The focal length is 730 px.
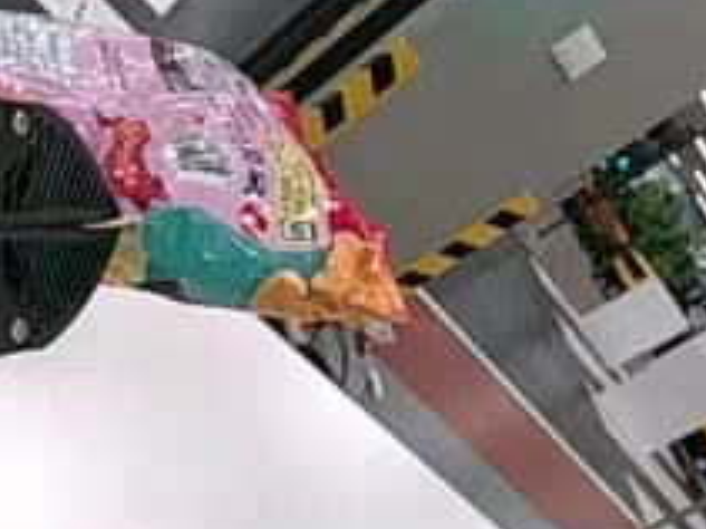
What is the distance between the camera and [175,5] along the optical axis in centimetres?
309.2

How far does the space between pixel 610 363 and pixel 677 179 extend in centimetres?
194.4

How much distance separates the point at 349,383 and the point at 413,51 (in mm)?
1037

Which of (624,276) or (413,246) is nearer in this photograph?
(413,246)

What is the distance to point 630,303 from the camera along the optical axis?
718.9cm

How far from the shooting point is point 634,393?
585.4cm

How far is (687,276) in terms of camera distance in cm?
764.3

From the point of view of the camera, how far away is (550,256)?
24.563 ft

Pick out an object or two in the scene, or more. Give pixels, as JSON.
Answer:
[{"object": "bag", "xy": [185, 159]}]

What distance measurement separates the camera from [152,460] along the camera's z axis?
0.468 m

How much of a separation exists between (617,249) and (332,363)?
5895mm

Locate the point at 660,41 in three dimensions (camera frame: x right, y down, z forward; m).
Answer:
(0.897, -0.652, 2.099)

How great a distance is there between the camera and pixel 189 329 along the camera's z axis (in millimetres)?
580

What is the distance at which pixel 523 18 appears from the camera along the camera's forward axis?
2050mm

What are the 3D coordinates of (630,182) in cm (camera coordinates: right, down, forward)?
(270.6, -81.0, 711.7)

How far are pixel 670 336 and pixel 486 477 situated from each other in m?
5.117

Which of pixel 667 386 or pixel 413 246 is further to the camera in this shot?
pixel 667 386

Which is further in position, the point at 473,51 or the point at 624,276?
the point at 624,276
